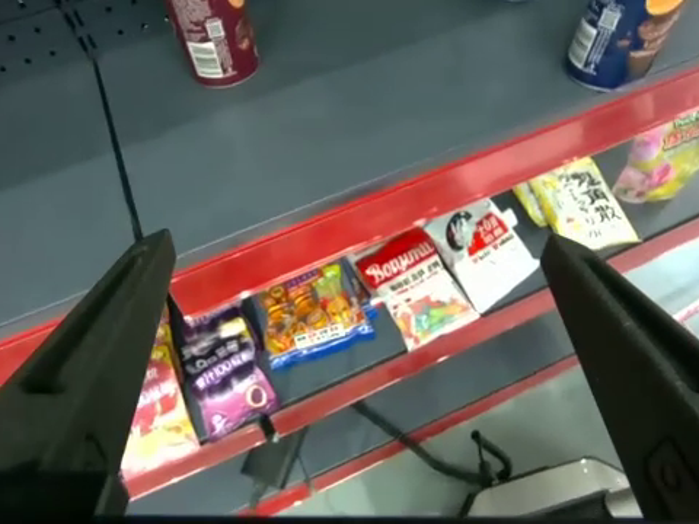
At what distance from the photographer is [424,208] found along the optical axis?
14.72 inches

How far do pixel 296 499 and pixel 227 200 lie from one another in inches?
34.20

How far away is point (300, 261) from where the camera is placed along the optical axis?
0.357 m

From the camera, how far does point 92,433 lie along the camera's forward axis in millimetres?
78

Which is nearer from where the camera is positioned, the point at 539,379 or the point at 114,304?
the point at 114,304

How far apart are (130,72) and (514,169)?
0.373 meters

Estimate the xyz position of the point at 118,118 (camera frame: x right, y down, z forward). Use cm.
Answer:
(-21.1, -13.1, 42.7)

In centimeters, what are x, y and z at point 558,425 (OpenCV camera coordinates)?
(50.3, 39.7, 117.8)

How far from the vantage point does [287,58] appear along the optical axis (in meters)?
0.450

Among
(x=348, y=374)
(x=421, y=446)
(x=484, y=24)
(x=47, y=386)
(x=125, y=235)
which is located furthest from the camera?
(x=421, y=446)

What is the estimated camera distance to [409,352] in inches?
28.88

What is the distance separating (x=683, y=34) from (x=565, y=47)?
10.0 centimetres

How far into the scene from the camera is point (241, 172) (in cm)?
37.9

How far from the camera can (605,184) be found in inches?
33.98

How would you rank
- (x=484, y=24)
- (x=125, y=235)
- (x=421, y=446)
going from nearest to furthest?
(x=125, y=235), (x=484, y=24), (x=421, y=446)

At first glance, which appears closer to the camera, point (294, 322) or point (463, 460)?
point (294, 322)

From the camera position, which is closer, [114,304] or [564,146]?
[114,304]

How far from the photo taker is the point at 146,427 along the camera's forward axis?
670 mm

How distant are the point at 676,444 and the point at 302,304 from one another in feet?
2.196

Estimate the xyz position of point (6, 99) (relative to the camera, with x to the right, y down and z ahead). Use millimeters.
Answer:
(-341, -161, 458)

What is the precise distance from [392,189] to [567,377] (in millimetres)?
1063

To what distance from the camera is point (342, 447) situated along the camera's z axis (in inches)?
41.20

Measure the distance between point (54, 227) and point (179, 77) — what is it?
18.5cm
